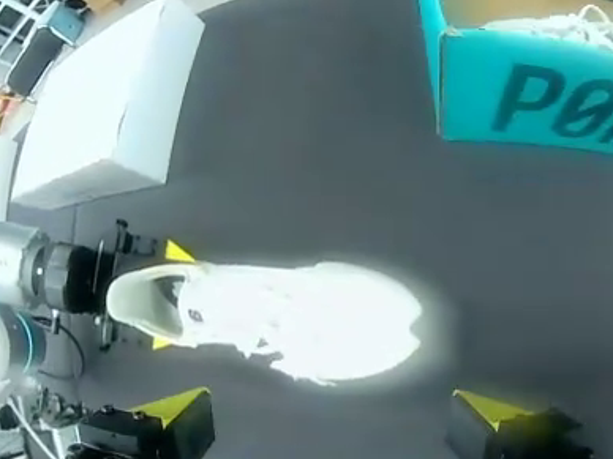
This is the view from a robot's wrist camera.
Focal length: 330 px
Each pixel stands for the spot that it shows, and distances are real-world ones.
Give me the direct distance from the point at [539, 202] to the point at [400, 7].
Approx. 30.0 centimetres
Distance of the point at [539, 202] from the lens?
Approx. 26.4 centimetres
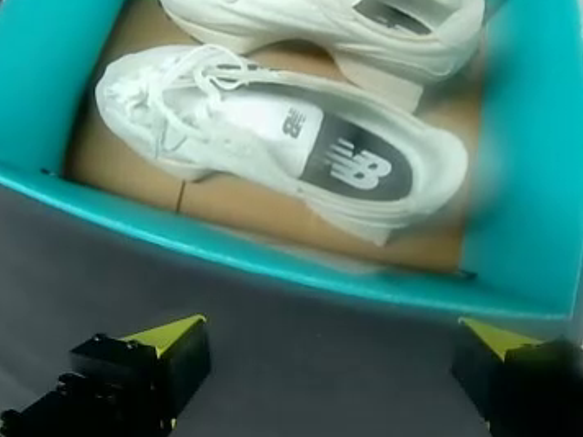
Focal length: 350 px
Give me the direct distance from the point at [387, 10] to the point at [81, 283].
Approx. 38.6 centimetres
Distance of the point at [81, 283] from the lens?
Approx. 30.1 centimetres
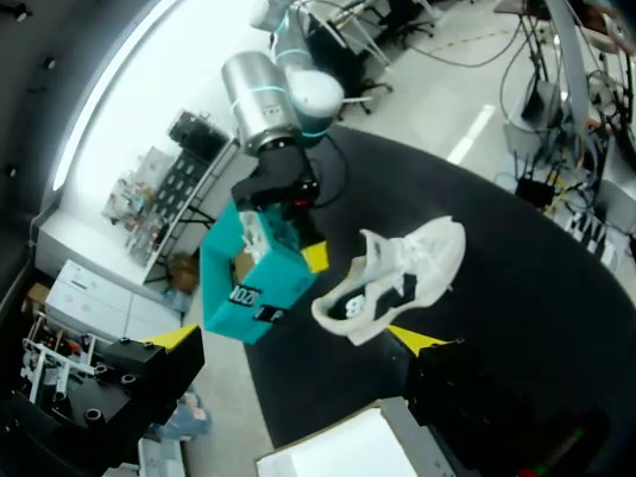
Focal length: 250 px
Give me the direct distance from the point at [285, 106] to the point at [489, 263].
Approx. 40.2 centimetres
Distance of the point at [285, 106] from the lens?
Approx. 33.3 centimetres
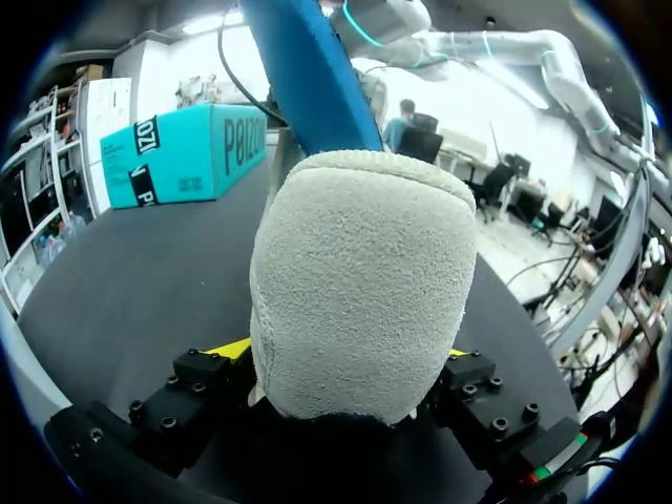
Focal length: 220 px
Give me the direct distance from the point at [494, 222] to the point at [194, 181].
Approx. 363.1 centimetres
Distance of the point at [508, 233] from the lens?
Approx. 252.1 centimetres
